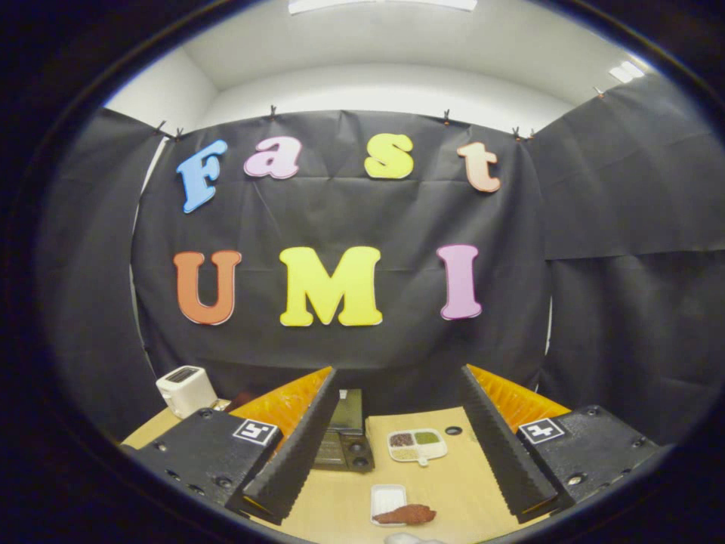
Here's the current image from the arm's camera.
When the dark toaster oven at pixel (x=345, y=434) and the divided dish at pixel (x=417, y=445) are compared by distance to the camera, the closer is the dark toaster oven.
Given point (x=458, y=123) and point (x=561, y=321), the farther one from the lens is point (x=458, y=123).
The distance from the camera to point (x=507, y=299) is 77.8 cm.
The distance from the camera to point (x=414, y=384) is 76.2 cm.
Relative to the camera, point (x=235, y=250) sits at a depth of 79.3 cm.
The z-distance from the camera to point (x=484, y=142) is 81.2 cm.
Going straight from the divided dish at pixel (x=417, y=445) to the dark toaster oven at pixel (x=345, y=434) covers 28.0 cm.
